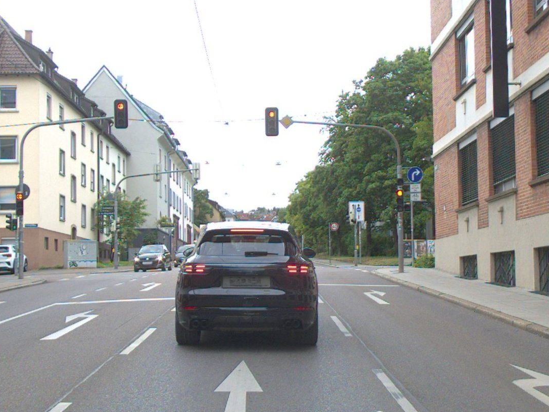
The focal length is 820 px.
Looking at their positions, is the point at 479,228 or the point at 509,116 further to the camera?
the point at 479,228

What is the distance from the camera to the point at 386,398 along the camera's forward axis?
7779 mm

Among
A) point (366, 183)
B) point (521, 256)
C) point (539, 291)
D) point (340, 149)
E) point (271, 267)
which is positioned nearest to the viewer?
point (271, 267)

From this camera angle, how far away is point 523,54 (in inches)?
837

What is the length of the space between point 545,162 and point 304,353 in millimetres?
11608

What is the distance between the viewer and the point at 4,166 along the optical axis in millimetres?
49488

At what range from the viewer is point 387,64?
57.1 meters

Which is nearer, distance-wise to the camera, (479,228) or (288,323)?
(288,323)

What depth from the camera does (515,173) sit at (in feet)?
73.5

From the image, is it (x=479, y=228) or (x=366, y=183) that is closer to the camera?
(x=479, y=228)

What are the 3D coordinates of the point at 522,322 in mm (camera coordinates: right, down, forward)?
(4303, 1930, 14167)

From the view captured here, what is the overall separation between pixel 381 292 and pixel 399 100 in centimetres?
3737

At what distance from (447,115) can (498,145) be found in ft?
20.0

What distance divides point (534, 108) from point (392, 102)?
37.0 meters

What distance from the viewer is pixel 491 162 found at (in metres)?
24.4

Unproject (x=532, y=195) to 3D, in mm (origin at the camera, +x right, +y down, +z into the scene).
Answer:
(6441, -256, 20473)

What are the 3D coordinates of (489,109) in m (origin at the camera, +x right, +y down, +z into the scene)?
(6.36, -2.72, 24.39)

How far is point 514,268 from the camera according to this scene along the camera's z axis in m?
22.7

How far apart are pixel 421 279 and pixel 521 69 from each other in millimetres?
7861

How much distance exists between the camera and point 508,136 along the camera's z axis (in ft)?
74.7

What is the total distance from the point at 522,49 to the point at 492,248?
18.7 ft

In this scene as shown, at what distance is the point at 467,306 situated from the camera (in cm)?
1811

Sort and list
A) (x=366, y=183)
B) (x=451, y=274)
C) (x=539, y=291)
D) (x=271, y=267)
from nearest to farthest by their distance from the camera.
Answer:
(x=271, y=267) → (x=539, y=291) → (x=451, y=274) → (x=366, y=183)
